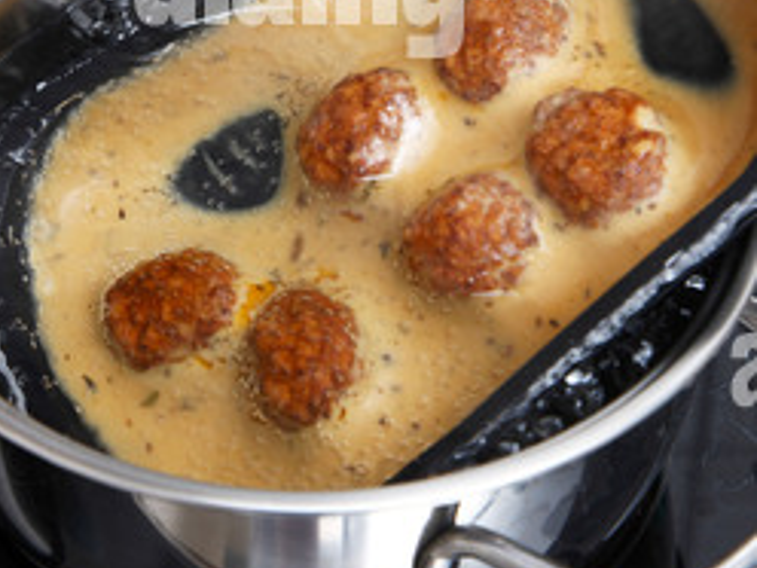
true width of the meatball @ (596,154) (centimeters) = 3.5
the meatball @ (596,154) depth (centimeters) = 69.6
